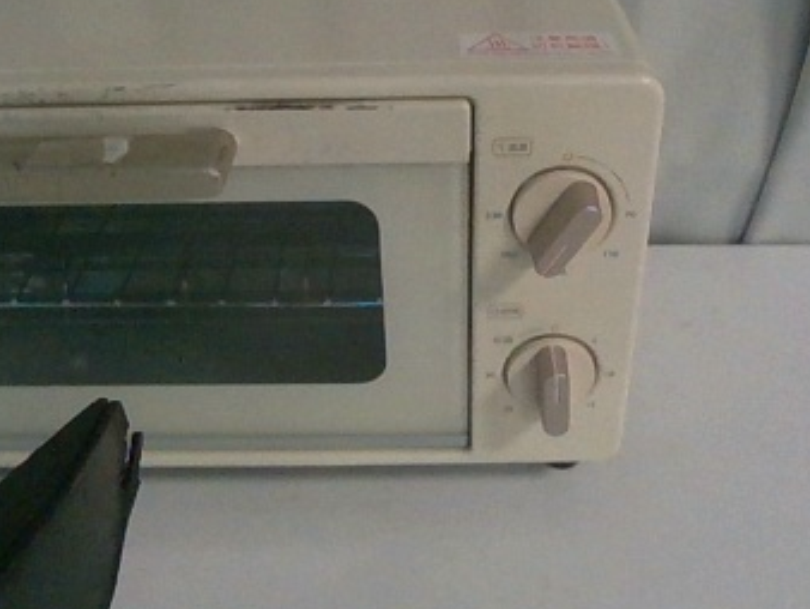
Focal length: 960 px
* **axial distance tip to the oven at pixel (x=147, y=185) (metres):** 0.178
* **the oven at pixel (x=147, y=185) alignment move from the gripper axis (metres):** left 0.085 and down 0.075
